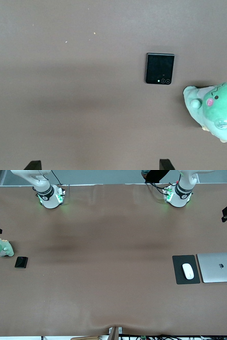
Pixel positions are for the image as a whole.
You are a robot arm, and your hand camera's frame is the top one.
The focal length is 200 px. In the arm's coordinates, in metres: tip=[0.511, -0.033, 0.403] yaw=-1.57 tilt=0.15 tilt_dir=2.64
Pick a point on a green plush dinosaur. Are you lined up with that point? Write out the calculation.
Green plush dinosaur: pixel (223, 111)
Where the gripper would land: (118, 77)
Offset right in the picture ≈ 0.215 m
Offset up in the picture ≈ -0.039 m
Picture right, in the arm's axes = (cos(yaw), sin(yaw)) = (cos(-1.57), sin(-1.57)) = (0.001, -1.000)
Picture up, in the arm's axes = (-sin(yaw), cos(yaw)) = (1.000, 0.001)
Move = offset right * picture right + offset up * picture up = 0.215 * (0.001, -1.000) + (-0.039) * (1.000, 0.001) = (-0.039, -0.215) m
Target = tip + move = (0.511, -0.033) + (-0.039, -0.215) = (0.472, -0.248) m
Length of the move = sqrt((-0.039)^2 + (-0.215)^2) = 0.219 m
Lined up (within 0.02 m)? 0.219 >= 0.02, so no
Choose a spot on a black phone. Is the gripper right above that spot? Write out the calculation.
Black phone: pixel (159, 68)
Where the gripper would land: (118, 77)
Offset right in the picture ≈ 0.109 m
Offset up in the picture ≈ 0.025 m
Picture right, in the arm's axes = (cos(yaw), sin(yaw)) = (cos(-1.57), sin(-1.57)) = (0.001, -1.000)
Picture up, in the arm's axes = (-sin(yaw), cos(yaw)) = (1.000, 0.001)
Move = offset right * picture right + offset up * picture up = 0.109 * (0.001, -1.000) + 0.025 * (1.000, 0.001) = (0.025, -0.109) m
Target = tip + move = (0.511, -0.033) + (0.025, -0.109) = (0.536, -0.142) m
Length of the move = sqrt(0.025^2 + (-0.109)^2) = 0.112 m
Lined up (within 0.02 m)? 0.112 >= 0.02, so no
